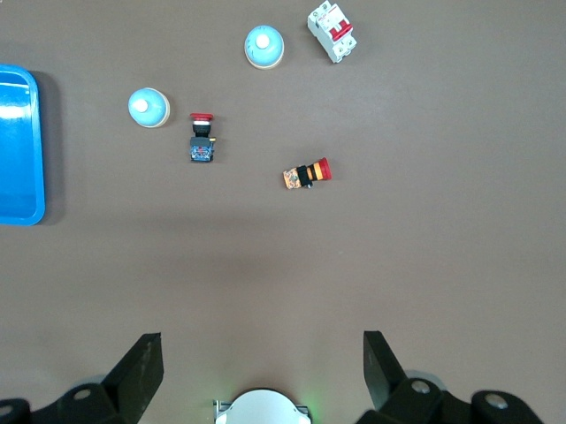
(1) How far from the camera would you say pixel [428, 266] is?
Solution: 62.5 cm.
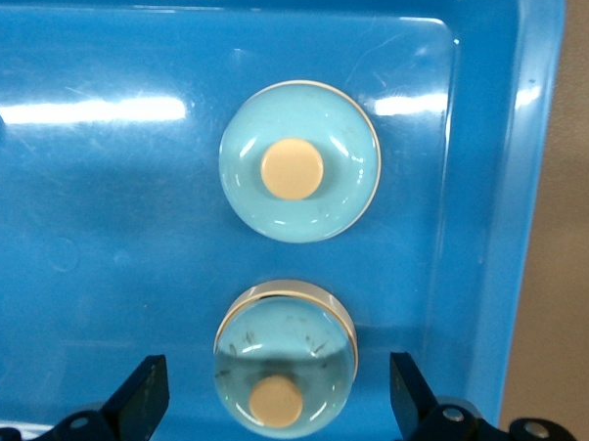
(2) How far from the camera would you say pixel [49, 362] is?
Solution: 19.2 cm.
